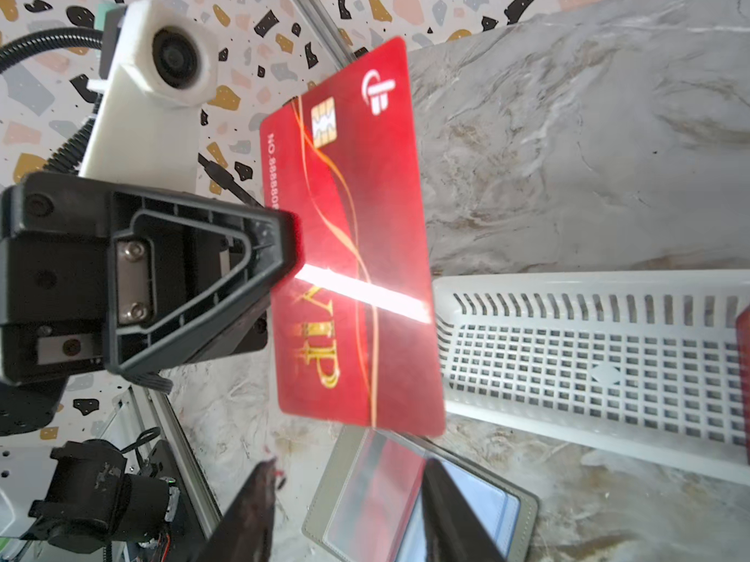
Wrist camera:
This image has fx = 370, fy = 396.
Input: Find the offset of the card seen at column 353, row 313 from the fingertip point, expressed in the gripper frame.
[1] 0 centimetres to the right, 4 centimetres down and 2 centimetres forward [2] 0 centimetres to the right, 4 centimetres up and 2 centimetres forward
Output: [2]
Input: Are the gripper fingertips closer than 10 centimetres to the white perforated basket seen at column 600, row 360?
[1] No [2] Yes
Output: [1]
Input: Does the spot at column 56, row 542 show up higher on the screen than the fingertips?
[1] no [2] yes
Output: [1]
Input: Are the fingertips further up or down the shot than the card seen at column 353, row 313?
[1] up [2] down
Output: [2]
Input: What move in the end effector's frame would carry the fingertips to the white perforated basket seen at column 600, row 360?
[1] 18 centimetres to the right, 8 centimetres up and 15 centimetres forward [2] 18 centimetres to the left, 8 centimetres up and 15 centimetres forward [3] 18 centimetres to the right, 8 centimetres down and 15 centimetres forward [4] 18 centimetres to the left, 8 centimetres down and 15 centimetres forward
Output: [3]
